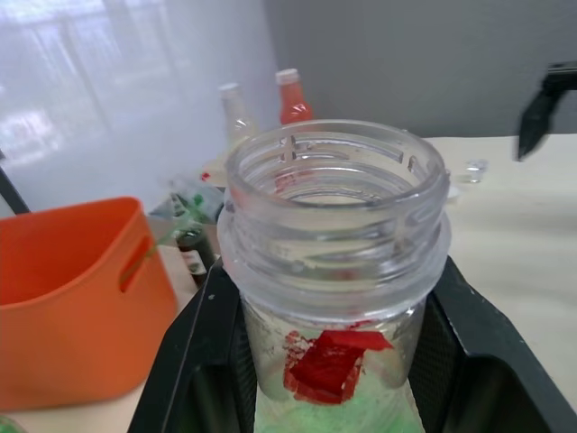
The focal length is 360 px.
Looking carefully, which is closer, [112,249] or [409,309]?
[409,309]

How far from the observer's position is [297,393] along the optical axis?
6.5 cm

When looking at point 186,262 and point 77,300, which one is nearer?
point 77,300

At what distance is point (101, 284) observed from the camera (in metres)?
0.31

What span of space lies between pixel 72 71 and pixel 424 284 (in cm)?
85.5

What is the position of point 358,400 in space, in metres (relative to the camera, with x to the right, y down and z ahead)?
(0.013, 0.034, 0.064)

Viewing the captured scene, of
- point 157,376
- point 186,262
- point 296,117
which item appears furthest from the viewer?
point 296,117

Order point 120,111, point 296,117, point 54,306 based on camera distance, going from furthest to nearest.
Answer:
point 120,111
point 296,117
point 54,306

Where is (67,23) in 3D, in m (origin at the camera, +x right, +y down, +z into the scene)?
(-0.431, -0.375, 0.695)

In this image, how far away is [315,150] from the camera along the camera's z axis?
0.251ft

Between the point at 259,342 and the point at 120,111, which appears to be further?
the point at 120,111

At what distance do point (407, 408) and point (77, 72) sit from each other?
2.827 feet

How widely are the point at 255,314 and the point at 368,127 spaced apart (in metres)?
0.04

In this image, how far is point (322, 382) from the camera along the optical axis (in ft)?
0.20

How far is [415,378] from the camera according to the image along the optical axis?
0.07 meters

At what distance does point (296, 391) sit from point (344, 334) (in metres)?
0.02

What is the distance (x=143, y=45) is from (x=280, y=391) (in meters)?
0.95

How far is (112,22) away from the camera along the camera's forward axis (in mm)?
774

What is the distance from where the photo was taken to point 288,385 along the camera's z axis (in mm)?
65

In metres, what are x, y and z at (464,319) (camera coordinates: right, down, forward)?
(0.030, 0.018, 0.059)

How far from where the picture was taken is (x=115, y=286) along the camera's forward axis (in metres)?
0.32

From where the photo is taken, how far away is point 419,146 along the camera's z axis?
66 mm

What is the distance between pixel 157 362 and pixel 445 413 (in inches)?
1.99
